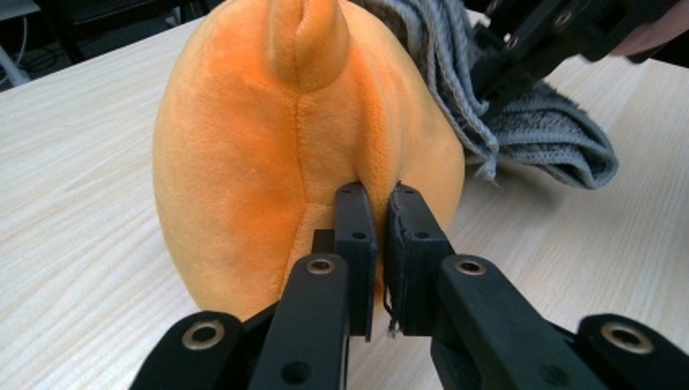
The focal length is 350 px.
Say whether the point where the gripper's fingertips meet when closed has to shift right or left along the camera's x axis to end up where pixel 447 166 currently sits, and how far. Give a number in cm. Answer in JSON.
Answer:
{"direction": "right", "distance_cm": 2.9}

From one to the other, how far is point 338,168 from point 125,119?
0.250 meters

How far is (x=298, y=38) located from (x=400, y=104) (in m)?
0.036

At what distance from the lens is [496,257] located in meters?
0.188

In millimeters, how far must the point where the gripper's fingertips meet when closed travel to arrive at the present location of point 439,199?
33

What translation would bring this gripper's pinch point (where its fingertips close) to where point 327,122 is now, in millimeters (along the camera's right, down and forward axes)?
(-15, -31, 1)

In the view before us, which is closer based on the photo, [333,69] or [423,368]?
[333,69]

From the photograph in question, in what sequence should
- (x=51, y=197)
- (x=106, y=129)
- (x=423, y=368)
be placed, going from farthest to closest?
(x=106, y=129)
(x=51, y=197)
(x=423, y=368)

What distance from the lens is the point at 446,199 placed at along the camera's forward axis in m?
0.137

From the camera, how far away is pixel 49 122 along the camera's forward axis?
27.6 centimetres

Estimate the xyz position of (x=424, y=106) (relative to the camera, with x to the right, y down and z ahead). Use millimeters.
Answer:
(27, -30, 121)

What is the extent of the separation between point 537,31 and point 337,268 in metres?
0.119

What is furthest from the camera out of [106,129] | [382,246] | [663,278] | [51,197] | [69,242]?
[106,129]

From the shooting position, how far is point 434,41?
0.486 feet

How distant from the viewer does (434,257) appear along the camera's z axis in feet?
0.251

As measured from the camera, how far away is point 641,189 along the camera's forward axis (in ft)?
0.716

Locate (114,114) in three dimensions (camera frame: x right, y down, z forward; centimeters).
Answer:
(-18.5, -6.5, 28.1)

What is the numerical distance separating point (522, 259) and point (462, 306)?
0.145 metres

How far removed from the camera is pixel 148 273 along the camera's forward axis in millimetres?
185

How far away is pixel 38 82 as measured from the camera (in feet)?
1.045

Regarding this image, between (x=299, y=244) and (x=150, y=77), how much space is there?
298mm

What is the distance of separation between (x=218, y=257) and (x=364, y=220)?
5.3 cm

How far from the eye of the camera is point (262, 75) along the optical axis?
0.109 meters

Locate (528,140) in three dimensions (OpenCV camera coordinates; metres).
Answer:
(0.089, -0.026, 0.169)

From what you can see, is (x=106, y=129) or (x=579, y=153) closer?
(x=579, y=153)

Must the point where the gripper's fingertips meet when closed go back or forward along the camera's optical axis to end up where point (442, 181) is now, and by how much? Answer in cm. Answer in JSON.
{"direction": "forward", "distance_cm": 1.9}

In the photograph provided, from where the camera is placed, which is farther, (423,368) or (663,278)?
(663,278)
